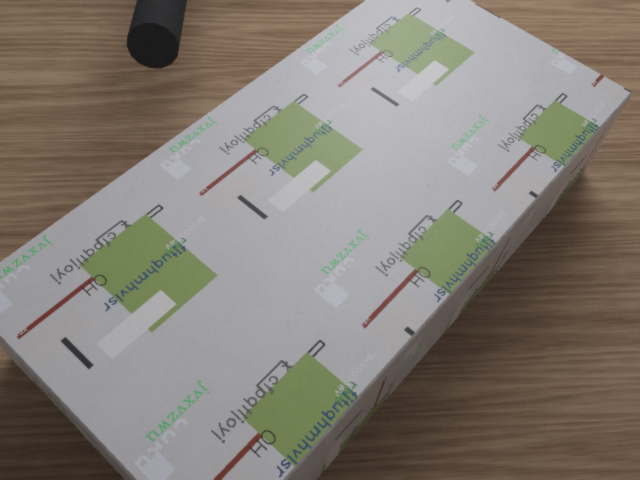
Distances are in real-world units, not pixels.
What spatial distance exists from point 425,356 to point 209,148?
0.410 ft

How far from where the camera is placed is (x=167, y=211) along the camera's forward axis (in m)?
0.251

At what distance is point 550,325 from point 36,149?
0.850 ft

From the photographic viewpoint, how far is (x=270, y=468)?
0.203 meters

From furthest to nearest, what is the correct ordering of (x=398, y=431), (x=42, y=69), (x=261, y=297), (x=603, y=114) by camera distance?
(x=42, y=69) → (x=603, y=114) → (x=398, y=431) → (x=261, y=297)

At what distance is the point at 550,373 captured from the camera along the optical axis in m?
0.286

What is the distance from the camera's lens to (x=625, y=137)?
0.362 meters

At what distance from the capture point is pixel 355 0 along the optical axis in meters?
0.411

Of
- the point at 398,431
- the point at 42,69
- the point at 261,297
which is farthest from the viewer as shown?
the point at 42,69

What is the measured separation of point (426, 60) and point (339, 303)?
0.131 m

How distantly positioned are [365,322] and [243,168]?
0.080 metres

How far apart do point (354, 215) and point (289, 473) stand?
0.098m

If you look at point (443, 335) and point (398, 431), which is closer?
point (398, 431)

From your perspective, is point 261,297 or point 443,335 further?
point 443,335

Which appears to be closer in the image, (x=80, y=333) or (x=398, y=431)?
(x=80, y=333)

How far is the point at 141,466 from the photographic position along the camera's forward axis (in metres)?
0.201

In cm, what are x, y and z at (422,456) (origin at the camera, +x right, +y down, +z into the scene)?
(4.0, 8.5, 26.4)

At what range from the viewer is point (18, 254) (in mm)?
238

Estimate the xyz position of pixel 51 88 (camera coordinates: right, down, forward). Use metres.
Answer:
(-0.143, -0.080, 0.358)

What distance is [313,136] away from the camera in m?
0.275

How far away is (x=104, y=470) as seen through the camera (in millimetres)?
254

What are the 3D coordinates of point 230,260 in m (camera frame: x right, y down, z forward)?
(-0.032, 0.007, 0.241)

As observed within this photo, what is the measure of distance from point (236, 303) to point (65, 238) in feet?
0.221
